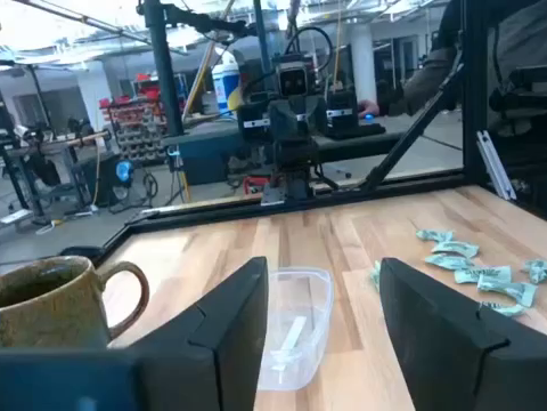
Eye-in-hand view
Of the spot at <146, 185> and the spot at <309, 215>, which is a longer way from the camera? The spot at <146, 185>
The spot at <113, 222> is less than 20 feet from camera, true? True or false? True
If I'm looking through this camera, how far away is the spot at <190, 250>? 1.6 feet
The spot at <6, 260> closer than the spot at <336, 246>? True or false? False
